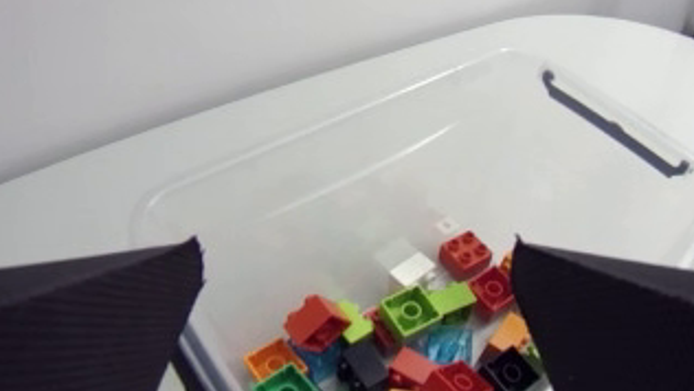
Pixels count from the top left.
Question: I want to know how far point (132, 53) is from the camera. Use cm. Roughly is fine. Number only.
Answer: 46

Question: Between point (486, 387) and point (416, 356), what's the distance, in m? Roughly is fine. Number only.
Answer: 0.05

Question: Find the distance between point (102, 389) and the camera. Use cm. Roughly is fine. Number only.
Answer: 7

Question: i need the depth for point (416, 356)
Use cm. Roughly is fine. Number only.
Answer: 32

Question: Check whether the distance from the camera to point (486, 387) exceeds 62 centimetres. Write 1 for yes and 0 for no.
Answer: 0

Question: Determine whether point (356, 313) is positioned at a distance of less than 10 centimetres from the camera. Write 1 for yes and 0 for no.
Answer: 0

